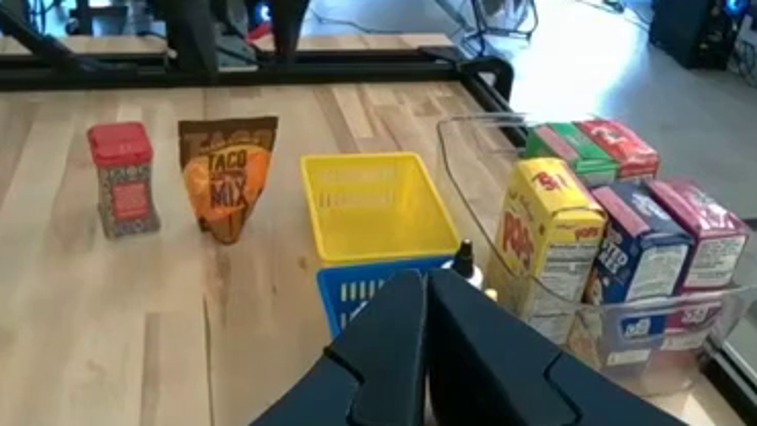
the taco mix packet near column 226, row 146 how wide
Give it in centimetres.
About 6.8 centimetres.

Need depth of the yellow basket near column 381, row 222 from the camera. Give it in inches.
About 24.7 inches.

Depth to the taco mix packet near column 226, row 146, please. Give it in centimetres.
About 54.5 centimetres.

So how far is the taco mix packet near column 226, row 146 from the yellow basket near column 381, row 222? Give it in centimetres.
About 16.5 centimetres.

